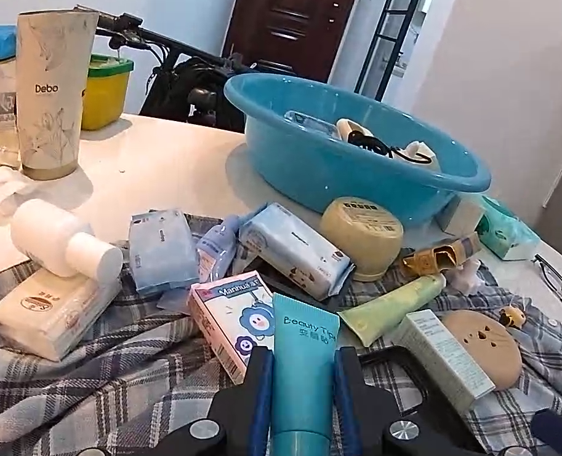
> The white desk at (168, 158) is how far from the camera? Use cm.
43.7
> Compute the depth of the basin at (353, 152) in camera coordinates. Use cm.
31.0
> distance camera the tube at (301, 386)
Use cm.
10.8
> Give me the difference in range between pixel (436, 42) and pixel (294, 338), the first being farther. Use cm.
126.2
